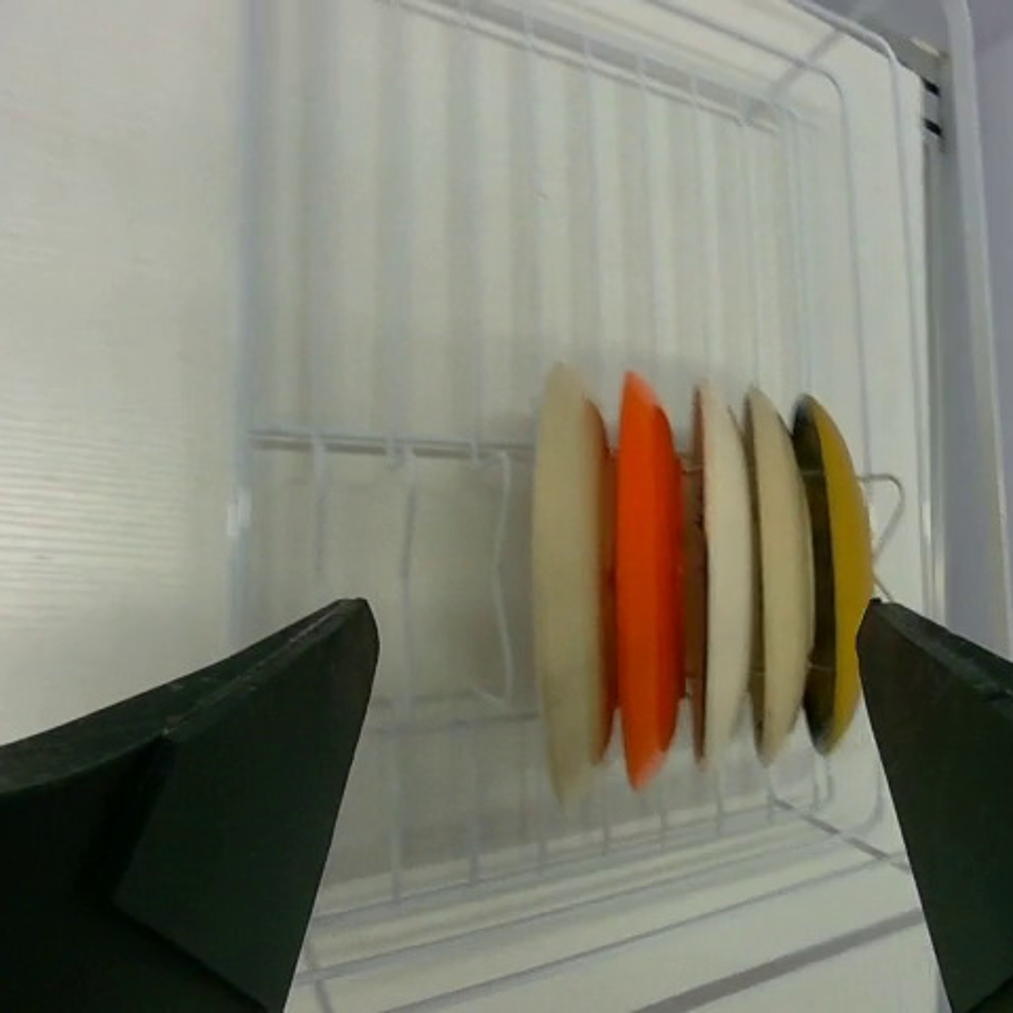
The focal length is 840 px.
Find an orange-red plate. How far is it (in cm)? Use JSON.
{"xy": [646, 568], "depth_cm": 24.1}
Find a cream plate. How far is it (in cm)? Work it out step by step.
Position in the image: (570, 581)
Edges: (532, 584), (608, 584)
Apparent span = 608 - 532 = 76 px
Real span ≈ 2.3 cm
Depth = focal length × real span / apparent span = 840 × 2.3 / 76 = 25.4 cm
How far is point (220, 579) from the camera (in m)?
0.295
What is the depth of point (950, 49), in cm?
57.4
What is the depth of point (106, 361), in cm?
28.1
